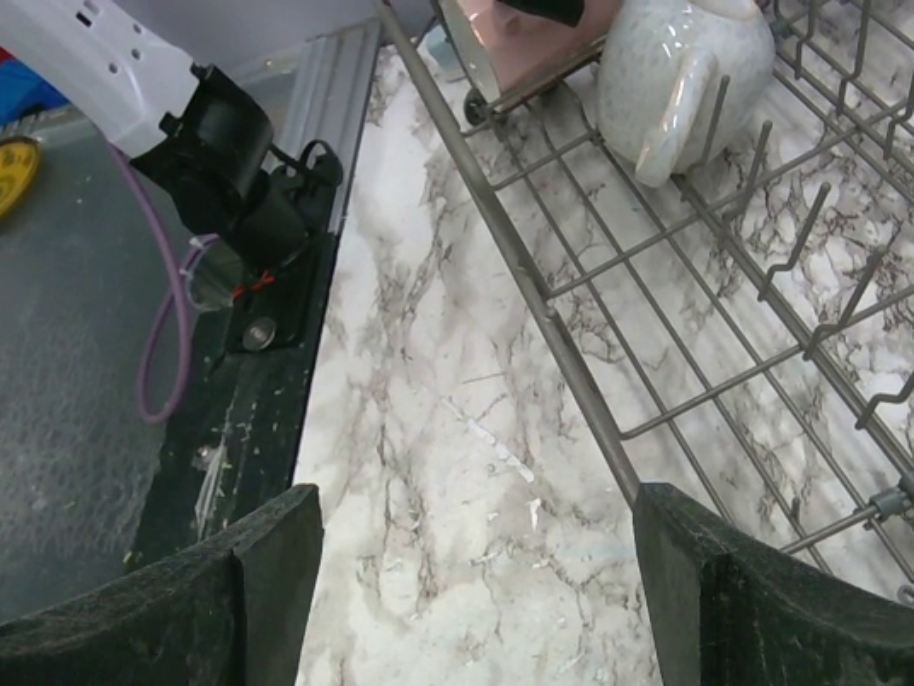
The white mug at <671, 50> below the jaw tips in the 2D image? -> no
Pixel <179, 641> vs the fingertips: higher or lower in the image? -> lower
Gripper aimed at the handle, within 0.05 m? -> no
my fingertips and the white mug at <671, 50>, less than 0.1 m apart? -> no
